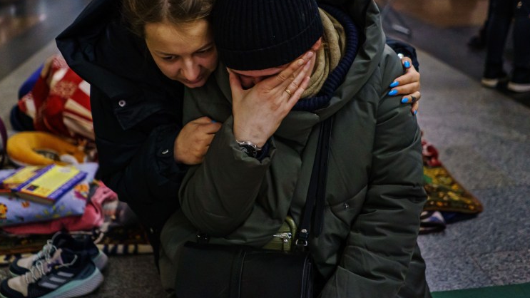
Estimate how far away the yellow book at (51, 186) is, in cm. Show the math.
Opposite edges: (15, 192), (86, 174)
Physical size ≈ 34.1 cm
Size in the image = √((86 − 15)² + (192 − 174)²) = 73 px
Focal length ≈ 510 px
Distance = focal length × physical size / size in the image = 510 × 34.1 / 73 = 238.2 cm
